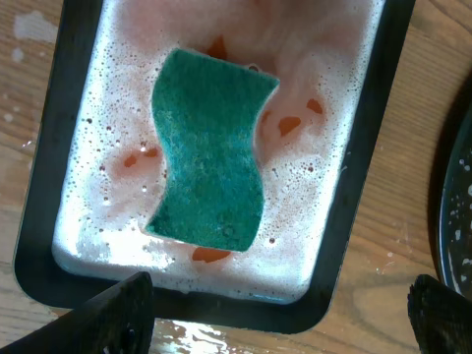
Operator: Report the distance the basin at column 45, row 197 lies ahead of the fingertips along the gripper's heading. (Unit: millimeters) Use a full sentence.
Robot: The along-axis distance from the fingertips to the basin at column 45, row 197 works out to 89 mm.
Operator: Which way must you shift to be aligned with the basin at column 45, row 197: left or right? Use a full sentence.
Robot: With the gripper as reference, the basin at column 45, row 197 sits to the left.
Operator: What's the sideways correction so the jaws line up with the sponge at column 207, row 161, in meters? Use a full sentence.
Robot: The left-right offset of the sponge at column 207, row 161 with respect to the end effector is 0.045 m to the left.
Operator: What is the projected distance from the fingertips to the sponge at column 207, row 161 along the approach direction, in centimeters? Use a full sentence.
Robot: Projected onto the approach axis, the distance from the fingertips to the sponge at column 207, row 161 comes to 10.7 cm.
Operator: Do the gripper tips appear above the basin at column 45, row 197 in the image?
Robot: No.
